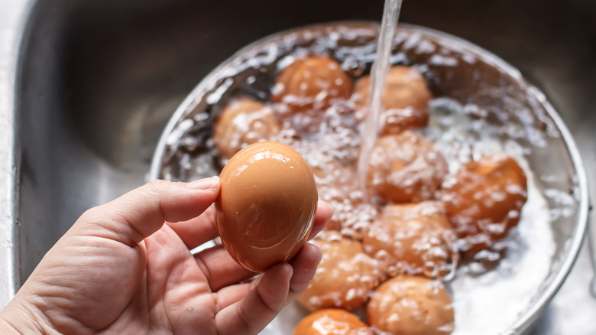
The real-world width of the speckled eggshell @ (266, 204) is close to 4.0 centimetres.
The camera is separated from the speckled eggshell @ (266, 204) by 31.9 centimetres.
